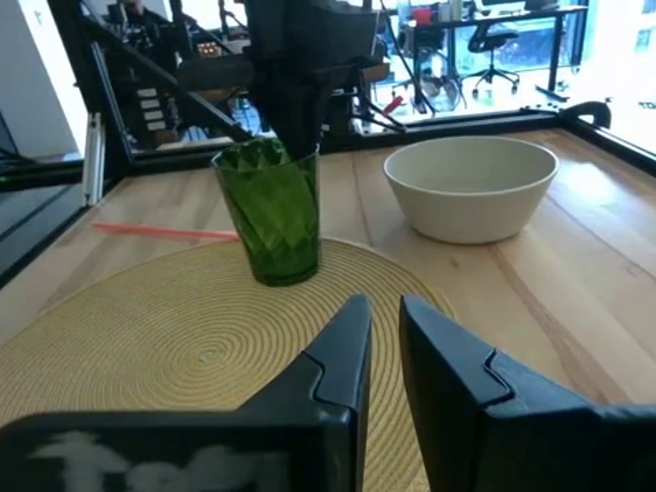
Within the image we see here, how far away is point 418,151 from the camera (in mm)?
496

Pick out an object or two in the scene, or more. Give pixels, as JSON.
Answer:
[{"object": "pale bowl", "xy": [469, 185]}, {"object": "green glass", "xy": [272, 211]}]

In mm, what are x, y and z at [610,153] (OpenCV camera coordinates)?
(381, -124, 576)

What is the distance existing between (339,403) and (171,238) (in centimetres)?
48.8

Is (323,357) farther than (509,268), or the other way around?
(509,268)

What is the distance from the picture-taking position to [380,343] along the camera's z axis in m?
0.32

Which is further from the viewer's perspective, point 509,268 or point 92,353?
point 509,268

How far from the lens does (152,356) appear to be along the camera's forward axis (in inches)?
13.26

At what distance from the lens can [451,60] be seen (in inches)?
142.77

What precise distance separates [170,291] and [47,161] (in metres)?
0.54

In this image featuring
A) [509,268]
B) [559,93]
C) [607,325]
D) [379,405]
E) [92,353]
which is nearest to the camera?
[379,405]

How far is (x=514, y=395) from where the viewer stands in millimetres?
60

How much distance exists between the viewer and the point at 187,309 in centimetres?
38.4

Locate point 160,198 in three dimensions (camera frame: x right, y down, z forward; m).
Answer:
(-0.233, -0.066, 0.634)

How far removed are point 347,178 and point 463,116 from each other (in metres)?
0.28

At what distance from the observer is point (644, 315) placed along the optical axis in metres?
0.31

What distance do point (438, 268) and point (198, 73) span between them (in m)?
0.25

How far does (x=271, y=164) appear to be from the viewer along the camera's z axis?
40.0 centimetres
